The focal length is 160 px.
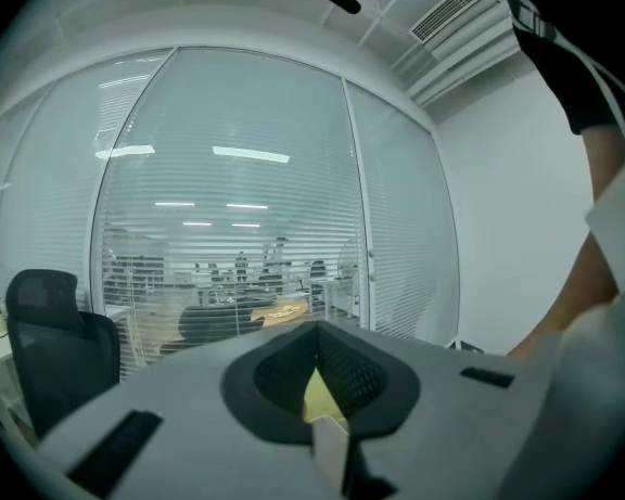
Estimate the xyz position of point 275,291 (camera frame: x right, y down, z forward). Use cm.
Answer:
(-12.8, 14.3, 54.9)

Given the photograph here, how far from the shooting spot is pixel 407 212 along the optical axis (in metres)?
0.837

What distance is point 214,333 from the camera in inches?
18.29

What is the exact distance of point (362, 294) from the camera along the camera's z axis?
67.8cm

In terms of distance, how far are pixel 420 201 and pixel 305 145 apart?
790 millimetres

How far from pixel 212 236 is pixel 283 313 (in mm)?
355

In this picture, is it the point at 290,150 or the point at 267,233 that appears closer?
the point at 267,233

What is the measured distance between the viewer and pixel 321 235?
24.55 inches

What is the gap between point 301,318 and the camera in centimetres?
57.9

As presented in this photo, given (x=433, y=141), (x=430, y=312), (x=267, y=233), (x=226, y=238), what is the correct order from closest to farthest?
(x=226, y=238), (x=267, y=233), (x=430, y=312), (x=433, y=141)

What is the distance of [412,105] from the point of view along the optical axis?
1.123 metres

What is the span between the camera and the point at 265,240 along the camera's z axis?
544 mm

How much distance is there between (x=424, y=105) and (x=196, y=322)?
2516mm

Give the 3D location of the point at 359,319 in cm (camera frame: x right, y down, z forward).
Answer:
(20.5, 30.5, 67.3)

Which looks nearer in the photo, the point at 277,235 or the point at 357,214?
the point at 277,235

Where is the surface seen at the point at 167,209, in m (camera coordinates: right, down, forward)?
(-0.469, -0.125, 0.419)

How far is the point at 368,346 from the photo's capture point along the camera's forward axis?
0.073m

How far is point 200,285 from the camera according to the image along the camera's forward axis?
17.97 inches

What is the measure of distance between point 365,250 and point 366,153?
0.509m

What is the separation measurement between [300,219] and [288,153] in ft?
0.919

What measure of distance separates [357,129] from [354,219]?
53.2cm

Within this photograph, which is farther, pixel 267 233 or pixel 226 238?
pixel 267 233

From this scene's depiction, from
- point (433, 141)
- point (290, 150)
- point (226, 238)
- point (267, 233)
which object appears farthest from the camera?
point (433, 141)
